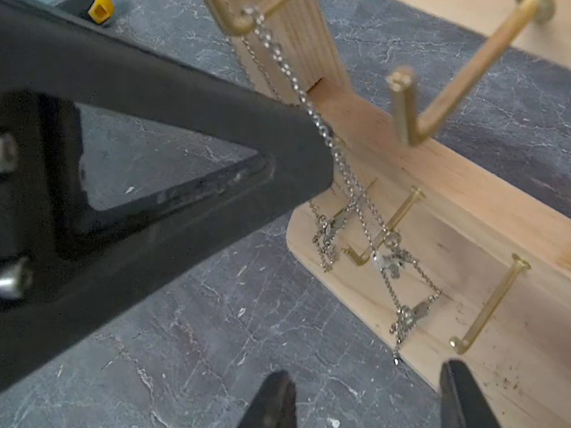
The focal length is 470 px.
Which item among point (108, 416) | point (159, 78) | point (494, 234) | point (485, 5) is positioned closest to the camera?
point (485, 5)

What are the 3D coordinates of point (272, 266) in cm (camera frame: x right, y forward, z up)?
(-0.5, 26.7, -2.5)

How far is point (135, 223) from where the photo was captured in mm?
114

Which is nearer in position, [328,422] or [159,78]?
[159,78]

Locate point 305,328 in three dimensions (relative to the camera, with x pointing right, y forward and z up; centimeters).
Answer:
(1.2, 24.4, -5.1)

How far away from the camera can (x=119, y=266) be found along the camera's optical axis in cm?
10.4

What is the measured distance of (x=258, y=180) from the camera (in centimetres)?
11.2

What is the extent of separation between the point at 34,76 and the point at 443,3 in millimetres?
73

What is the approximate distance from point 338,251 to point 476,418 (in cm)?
16.4

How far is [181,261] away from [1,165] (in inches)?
1.44

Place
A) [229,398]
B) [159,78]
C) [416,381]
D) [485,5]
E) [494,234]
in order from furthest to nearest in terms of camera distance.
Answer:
[229,398], [416,381], [494,234], [159,78], [485,5]

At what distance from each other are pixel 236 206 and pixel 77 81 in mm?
39

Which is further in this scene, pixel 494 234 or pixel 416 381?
pixel 416 381

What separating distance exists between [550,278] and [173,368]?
19.2cm

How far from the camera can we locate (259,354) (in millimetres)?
248

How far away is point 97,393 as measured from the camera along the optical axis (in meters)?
0.27

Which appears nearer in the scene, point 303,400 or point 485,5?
point 485,5

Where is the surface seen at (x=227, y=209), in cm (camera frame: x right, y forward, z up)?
(-1.2, 10.9, 0.2)

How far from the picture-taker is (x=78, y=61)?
89 millimetres

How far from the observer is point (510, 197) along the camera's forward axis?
137 mm

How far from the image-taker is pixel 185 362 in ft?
0.86

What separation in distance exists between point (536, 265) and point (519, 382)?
75 millimetres

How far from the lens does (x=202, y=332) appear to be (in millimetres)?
266
